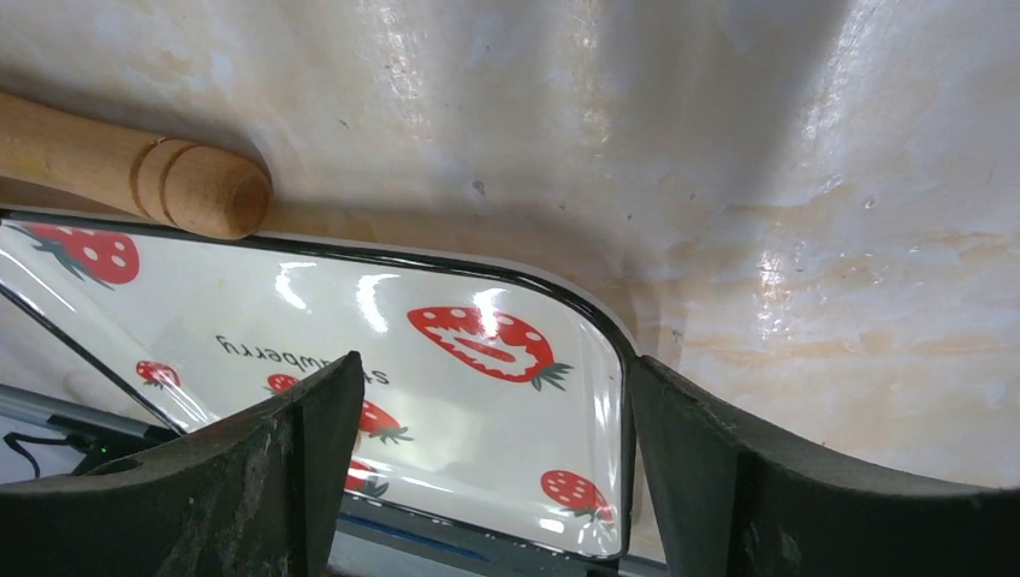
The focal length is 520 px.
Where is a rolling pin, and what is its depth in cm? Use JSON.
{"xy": [182, 183], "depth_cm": 15.8}
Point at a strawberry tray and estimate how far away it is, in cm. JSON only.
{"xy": [203, 319], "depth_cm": 27.2}
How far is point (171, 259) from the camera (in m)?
0.23
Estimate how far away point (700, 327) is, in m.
0.17
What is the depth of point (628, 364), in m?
0.17
